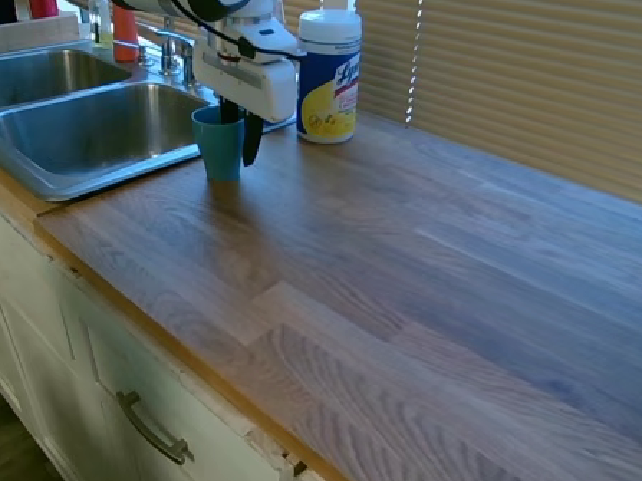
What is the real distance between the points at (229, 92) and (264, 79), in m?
0.10
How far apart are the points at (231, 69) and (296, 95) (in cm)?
10.7
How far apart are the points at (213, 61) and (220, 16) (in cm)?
16.9
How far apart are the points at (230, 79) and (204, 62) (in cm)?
6.5
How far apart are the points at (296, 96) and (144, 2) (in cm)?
21.3
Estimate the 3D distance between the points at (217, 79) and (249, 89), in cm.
7.6
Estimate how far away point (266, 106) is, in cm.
73.1
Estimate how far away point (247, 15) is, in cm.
69.5
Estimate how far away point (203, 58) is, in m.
0.81
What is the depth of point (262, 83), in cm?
72.6
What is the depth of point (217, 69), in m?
0.79
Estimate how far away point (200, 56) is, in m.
0.82
